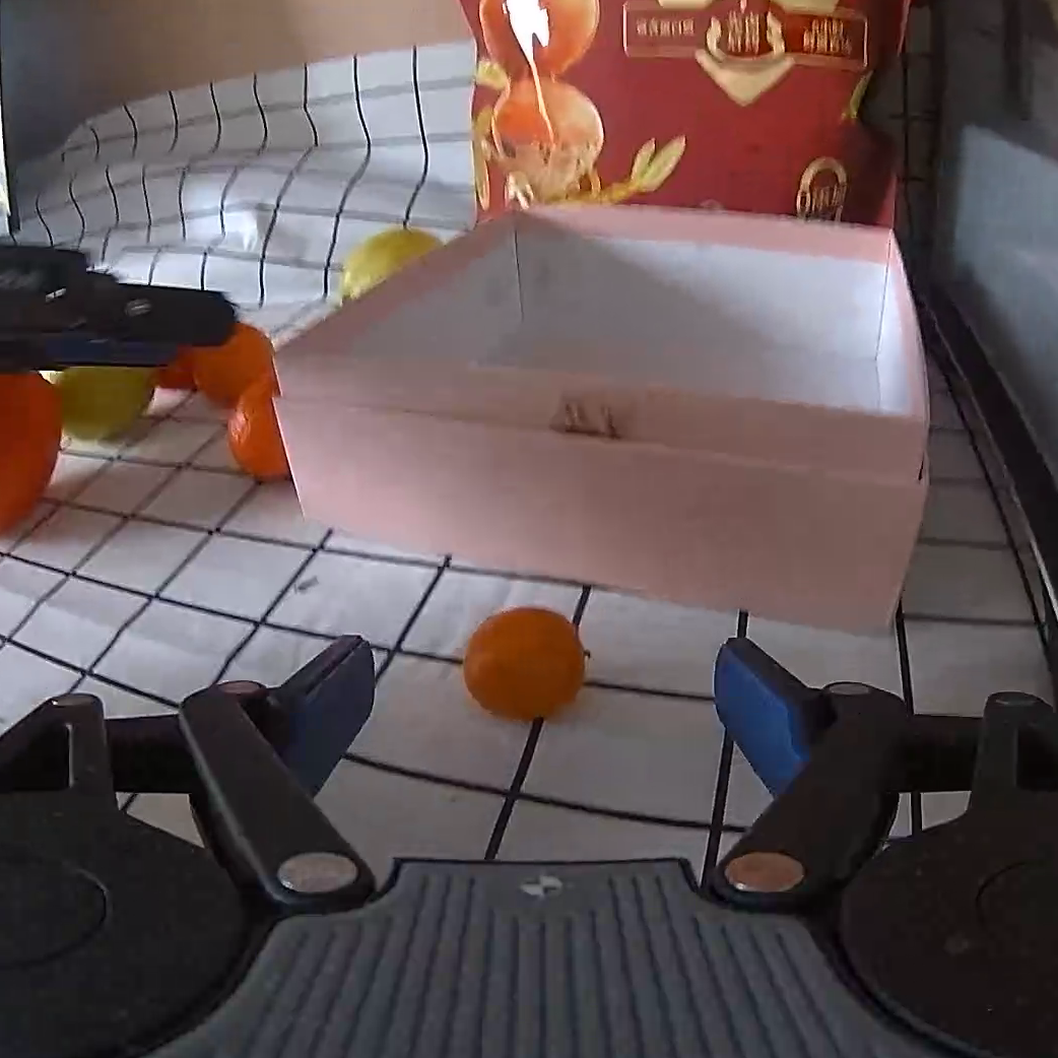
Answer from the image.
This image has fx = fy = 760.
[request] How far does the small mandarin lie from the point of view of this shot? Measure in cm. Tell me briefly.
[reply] The small mandarin sits about 17.6 centimeters away.
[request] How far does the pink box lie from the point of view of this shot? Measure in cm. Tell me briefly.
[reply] The pink box sits about 20.9 centimeters away.
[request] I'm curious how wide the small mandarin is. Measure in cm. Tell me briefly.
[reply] That'd be about 3.0 centimeters.
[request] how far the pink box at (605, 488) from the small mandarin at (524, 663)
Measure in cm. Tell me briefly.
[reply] Roughly 5.7 centimeters in a straight line.
